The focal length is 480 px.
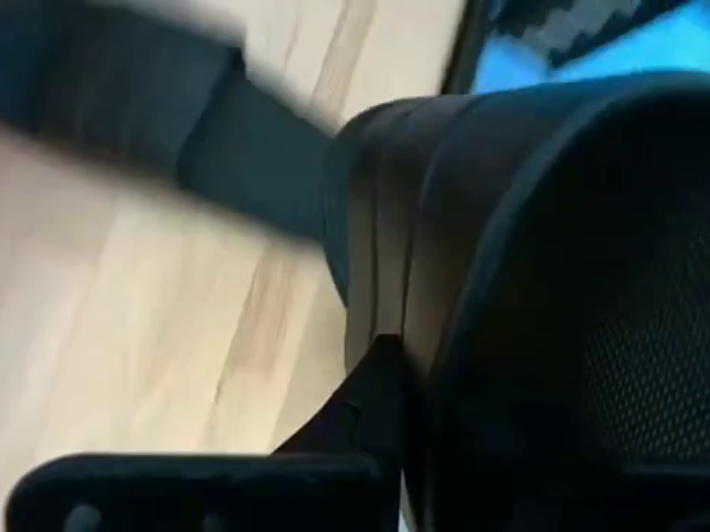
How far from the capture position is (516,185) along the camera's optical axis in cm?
7.6

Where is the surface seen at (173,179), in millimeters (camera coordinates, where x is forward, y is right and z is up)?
(284, -108, 51)

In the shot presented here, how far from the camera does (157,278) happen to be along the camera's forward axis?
32.0 centimetres

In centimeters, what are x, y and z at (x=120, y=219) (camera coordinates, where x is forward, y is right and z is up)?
(31.1, -15.4, 3.0)

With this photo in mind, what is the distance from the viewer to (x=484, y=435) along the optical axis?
6.1 centimetres

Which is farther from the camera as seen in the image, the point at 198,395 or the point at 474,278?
the point at 198,395

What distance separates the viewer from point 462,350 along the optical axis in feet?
0.256

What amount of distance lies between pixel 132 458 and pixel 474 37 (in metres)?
0.438

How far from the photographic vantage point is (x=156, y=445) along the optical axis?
322 millimetres

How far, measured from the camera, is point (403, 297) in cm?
10.6

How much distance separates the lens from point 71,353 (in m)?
0.301

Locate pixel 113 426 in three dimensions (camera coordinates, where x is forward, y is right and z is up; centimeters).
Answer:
(31.2, -16.0, -10.6)

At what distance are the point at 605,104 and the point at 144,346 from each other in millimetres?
311

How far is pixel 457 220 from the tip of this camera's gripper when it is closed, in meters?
0.037

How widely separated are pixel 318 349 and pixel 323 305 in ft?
0.112

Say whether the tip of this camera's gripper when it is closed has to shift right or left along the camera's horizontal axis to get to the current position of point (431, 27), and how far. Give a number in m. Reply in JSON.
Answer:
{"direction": "right", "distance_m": 0.054}

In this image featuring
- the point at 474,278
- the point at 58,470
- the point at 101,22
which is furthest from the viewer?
the point at 101,22

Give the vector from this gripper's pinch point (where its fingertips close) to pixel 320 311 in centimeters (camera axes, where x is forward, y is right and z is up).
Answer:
(25.6, -3.6, -1.4)

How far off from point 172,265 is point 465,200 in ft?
0.909

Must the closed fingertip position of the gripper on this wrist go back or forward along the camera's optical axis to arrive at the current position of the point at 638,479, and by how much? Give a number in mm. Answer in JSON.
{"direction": "back", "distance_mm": 75}

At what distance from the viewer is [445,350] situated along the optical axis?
0.078m

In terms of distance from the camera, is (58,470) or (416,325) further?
(416,325)

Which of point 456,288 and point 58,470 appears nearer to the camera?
point 58,470

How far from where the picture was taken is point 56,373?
0.979ft

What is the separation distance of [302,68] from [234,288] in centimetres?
17.1

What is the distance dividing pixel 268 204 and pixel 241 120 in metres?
0.056

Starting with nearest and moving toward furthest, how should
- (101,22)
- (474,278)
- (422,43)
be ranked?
1. (474,278)
2. (101,22)
3. (422,43)
